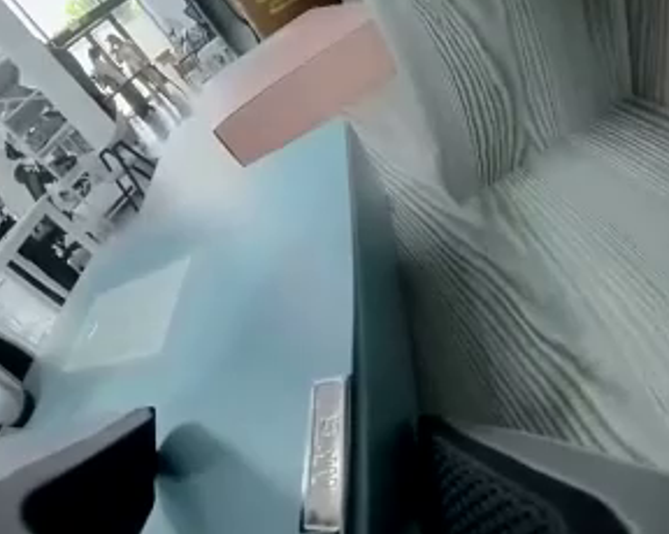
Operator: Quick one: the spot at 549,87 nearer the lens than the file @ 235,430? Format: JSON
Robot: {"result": false}
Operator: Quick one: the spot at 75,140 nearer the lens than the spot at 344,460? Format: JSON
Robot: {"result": false}
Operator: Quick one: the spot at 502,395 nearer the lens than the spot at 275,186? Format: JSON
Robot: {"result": true}
